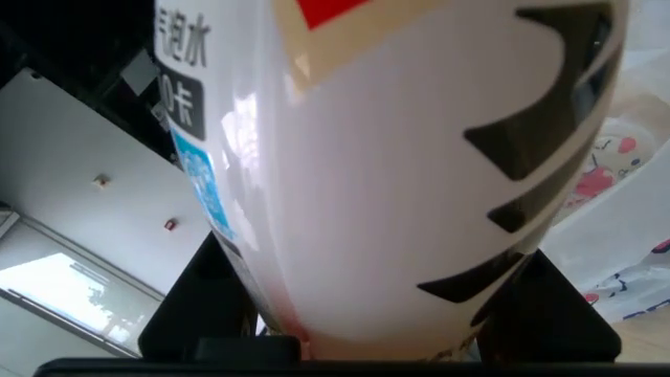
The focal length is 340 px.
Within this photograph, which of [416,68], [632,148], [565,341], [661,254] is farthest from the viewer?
[632,148]

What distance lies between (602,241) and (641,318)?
0.211ft

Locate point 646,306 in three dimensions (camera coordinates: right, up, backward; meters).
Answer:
(0.207, -0.077, -0.222)

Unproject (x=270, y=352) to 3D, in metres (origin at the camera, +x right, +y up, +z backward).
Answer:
(-0.011, -0.030, -0.062)

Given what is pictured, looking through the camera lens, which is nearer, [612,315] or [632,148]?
[612,315]

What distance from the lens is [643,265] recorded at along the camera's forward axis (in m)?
0.219

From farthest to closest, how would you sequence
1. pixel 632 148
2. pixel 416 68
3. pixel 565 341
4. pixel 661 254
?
pixel 632 148, pixel 661 254, pixel 565 341, pixel 416 68

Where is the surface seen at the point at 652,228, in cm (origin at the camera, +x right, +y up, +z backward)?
(20.3, -2.5, -21.3)

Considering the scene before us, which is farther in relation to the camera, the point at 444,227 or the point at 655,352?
the point at 655,352

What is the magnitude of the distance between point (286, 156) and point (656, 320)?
30.5 cm

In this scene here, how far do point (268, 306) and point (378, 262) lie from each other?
29 millimetres

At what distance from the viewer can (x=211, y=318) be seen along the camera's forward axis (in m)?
0.072

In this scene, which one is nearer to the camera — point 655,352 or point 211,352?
point 211,352

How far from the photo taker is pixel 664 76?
27.9cm

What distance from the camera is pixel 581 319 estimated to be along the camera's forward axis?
7.1 cm

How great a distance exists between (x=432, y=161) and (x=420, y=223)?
10 mm

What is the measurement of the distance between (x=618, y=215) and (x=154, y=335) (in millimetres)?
272

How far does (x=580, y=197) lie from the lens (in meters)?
0.342

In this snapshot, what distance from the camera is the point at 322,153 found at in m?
0.048

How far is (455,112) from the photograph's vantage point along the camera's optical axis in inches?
1.80

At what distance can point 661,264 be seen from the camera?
21.7 cm

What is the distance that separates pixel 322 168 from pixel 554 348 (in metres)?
0.058

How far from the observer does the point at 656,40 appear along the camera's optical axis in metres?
0.223
